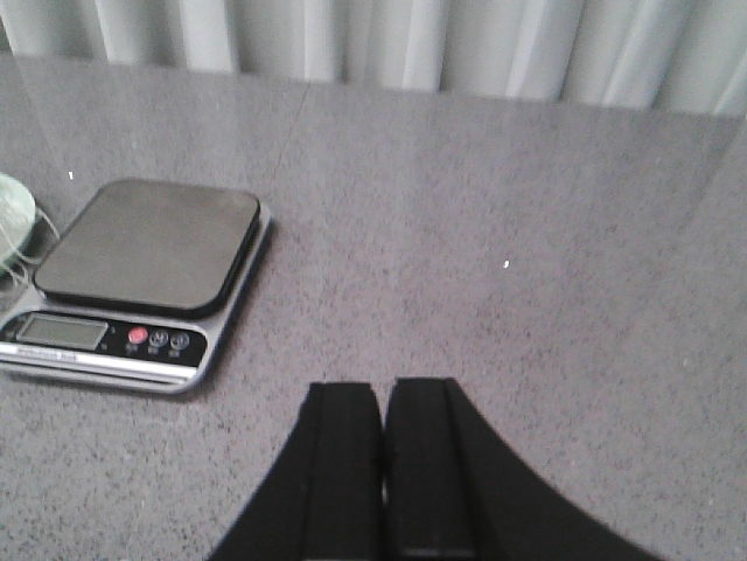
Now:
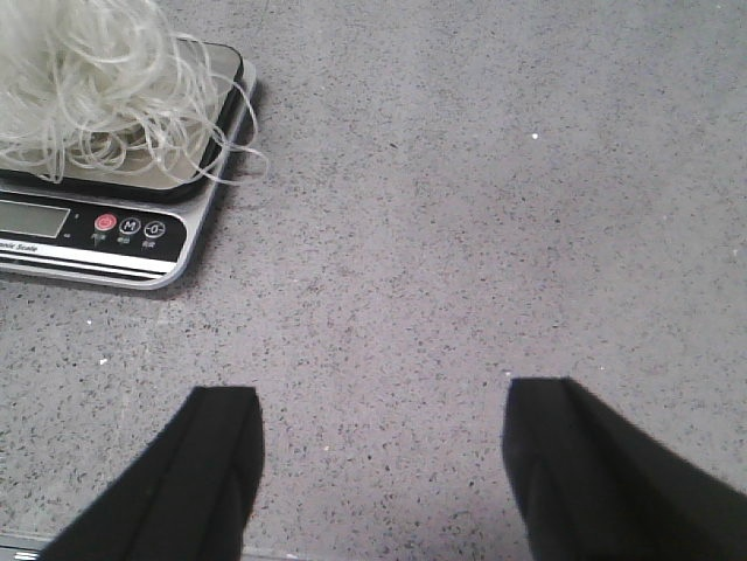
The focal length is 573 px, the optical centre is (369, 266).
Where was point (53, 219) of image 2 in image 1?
[93, 333]
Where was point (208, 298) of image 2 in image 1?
[222, 401]
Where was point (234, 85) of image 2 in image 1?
[251, 224]
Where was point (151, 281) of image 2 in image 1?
[174, 385]
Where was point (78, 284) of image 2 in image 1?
[109, 389]
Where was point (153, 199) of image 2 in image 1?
[179, 316]
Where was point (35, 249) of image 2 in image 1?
[76, 358]
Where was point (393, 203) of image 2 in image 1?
[386, 320]
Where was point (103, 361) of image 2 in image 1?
[127, 457]
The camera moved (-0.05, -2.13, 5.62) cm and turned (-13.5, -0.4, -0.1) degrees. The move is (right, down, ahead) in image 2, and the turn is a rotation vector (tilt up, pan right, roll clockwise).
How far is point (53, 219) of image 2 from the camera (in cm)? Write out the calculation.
Same point in image 1: (93, 333)
Lens distortion: small
Without the rotation = (93, 333) rotated by (13.5, 0.4, 0.1) degrees = (98, 197)
Parallax in x = 98 - 53 = 45 px
Pixels from centre = 98 - 369 = -271 px
Depth = (focal length · move right - pixels from centre · move ahead) / parallax = (573 · (-0.05) - (-271) · 5.62) / 45 = (-28.65 - (-1523.02)) / 45 = 1494.37 / 45 = 33.2 cm
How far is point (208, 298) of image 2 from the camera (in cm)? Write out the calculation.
Same point in image 1: (222, 401)
Lens distortion: small
Without the rotation = (222, 401) rotated by (13.5, 0.4, 0.1) degrees = (230, 263)
Parallax in y = 263 - 298 = -35 px
Pixels from centre = 263 - 266 = -3 px
Depth = (focal length · move down - pixels from centre · move ahead) / parallax = (573 · (-2.13) - (-3) · 5.62) / (-35) = (-1220.49 - (-16.86)) / (-35) = -1203.63 / (-35) = 34.4 cm
